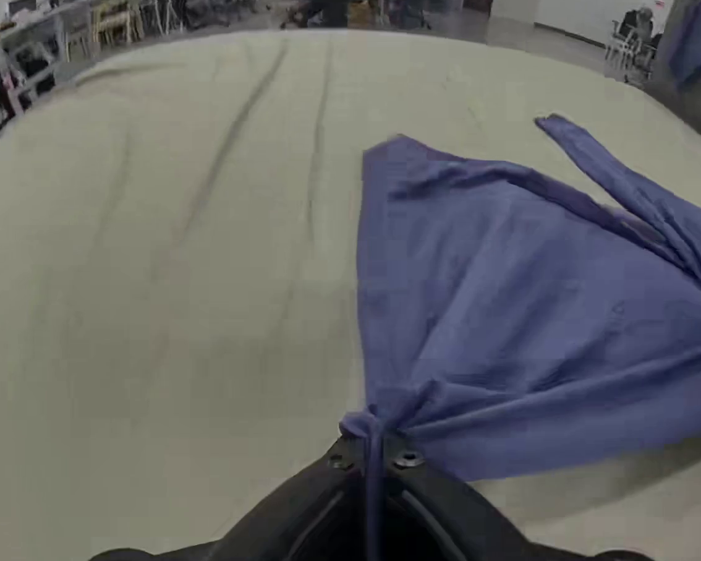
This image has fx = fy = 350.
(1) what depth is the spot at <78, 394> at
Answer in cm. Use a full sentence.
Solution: The spot at <78, 394> lies at roughly 19.6 centimetres from the camera.
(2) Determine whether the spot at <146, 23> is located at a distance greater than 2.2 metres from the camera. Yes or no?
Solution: Yes
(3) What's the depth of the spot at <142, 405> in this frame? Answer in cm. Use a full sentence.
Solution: The distance between the lens and the spot at <142, 405> is 19.7 centimetres.
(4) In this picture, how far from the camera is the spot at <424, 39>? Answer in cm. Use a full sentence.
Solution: In camera coordinates, the spot at <424, 39> has a depth of 86.0 centimetres.
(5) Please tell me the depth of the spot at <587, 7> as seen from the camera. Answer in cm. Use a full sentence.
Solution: The depth of the spot at <587, 7> is 449.9 centimetres.
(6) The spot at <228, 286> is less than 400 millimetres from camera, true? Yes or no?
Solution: Yes
